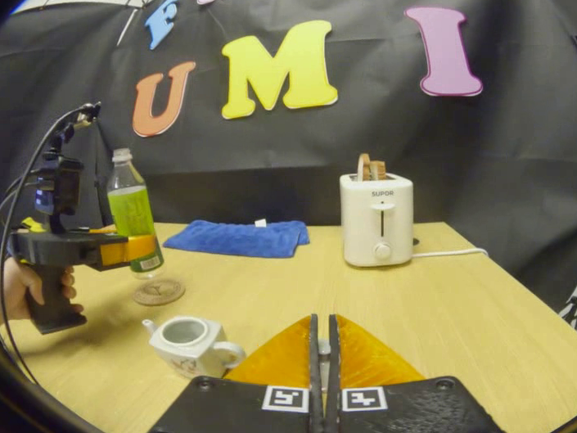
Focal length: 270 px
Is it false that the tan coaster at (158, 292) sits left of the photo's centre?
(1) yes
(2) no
2
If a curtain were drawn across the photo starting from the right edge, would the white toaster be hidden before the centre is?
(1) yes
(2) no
1
